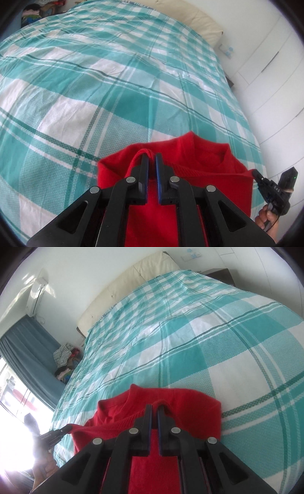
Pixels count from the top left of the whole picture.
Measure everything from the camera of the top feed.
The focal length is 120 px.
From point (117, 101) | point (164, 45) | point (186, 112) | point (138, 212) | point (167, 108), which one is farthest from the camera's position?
point (164, 45)

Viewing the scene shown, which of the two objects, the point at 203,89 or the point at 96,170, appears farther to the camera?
the point at 203,89

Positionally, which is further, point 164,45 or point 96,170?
point 164,45

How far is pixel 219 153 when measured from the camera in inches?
8.88

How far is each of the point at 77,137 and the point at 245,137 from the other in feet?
1.740

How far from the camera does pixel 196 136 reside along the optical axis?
21.4 cm

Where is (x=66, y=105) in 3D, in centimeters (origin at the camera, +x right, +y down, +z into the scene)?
(-12.9, -3.2, 14.6)

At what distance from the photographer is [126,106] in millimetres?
199

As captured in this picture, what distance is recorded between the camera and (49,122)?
121 mm

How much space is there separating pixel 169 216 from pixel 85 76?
28.0 centimetres

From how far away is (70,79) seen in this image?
173mm

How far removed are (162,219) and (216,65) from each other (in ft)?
3.686

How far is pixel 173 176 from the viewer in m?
0.082

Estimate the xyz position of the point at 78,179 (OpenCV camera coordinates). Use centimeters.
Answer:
(-8.6, 6.4, 11.2)

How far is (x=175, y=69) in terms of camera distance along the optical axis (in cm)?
41.6

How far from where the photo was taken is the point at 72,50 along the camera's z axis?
22.8cm

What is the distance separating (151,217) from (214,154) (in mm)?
178
